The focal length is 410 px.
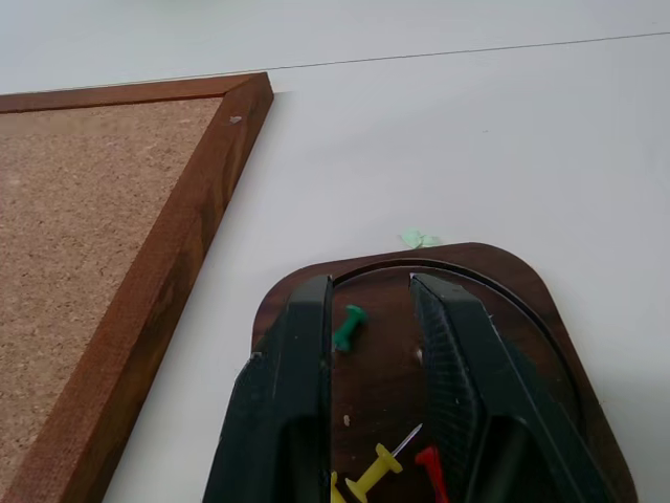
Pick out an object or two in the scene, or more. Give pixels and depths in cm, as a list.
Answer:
- small dark brown tray (523, 283): 12.8 cm
- green pushpin (349, 327): 12.7 cm
- yellow pushpin (380, 471): 10.4 cm

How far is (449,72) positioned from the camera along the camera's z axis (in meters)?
0.22

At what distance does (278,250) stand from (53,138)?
0.520 ft

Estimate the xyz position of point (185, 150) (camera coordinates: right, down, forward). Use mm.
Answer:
(-69, -49, 195)

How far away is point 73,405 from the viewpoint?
0.12 m

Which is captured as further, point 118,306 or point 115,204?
point 115,204

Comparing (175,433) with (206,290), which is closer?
(175,433)

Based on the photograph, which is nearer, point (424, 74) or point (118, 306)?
point (118, 306)

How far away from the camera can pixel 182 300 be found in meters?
0.15

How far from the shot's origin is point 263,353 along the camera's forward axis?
71mm

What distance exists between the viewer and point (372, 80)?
231 mm

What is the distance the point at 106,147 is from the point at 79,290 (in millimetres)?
92

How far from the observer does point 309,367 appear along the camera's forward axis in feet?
0.21

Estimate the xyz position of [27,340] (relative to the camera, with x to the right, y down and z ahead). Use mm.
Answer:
(-105, 30, 141)

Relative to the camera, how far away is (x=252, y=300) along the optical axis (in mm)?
151

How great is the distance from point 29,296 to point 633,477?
0.20 metres

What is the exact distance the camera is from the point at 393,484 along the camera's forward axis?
0.335ft
